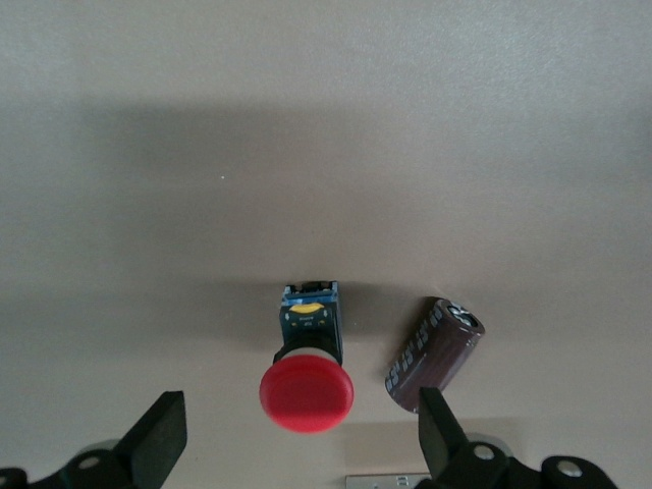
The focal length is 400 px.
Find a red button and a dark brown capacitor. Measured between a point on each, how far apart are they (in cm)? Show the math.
Red button: pixel (307, 389), depth ~ 15.7 cm
Dark brown capacitor: pixel (449, 331), depth ~ 20.6 cm
Offset in the image plane ~ 7.3 cm
Depth offset = 20.6 - 15.7 = 4.9 cm
Total distance = sqrt(offset in the image plane**2 + depth offset**2) = sqrt(7.3**2 + 4.9**2) = 8.8 cm
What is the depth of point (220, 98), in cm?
18.8
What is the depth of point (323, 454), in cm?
27.1
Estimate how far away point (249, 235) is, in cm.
21.3
